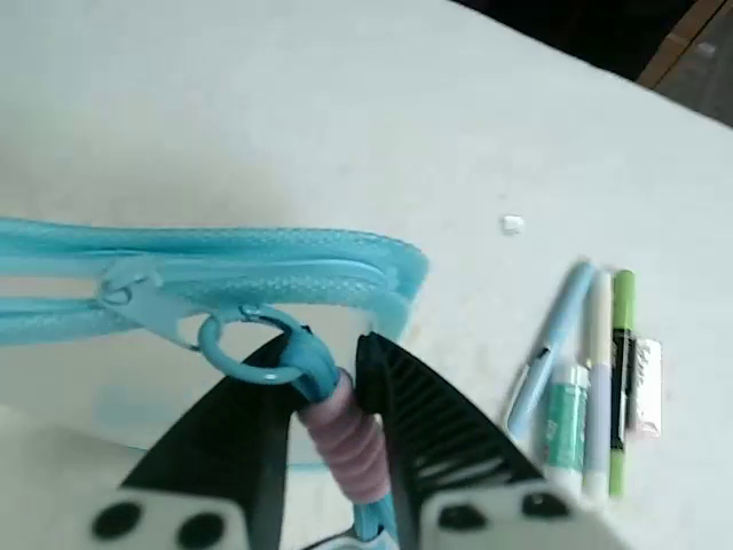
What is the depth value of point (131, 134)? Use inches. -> about 12.4in
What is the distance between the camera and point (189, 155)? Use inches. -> about 12.3in
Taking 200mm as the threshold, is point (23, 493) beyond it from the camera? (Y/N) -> Y
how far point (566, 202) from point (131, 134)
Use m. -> about 0.269m
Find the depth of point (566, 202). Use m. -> about 0.320m
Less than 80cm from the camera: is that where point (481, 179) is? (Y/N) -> Y
